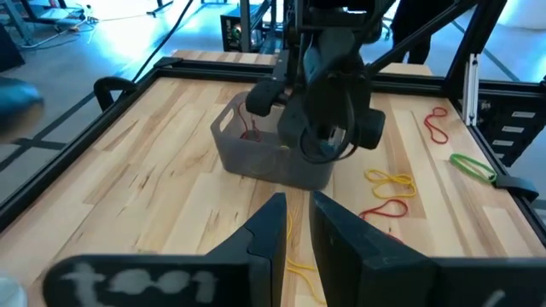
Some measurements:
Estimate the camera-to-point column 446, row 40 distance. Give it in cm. 313.3
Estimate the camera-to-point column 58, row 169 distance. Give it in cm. 45.3
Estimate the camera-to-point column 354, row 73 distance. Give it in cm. 23.4
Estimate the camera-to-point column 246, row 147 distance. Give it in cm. 40.5
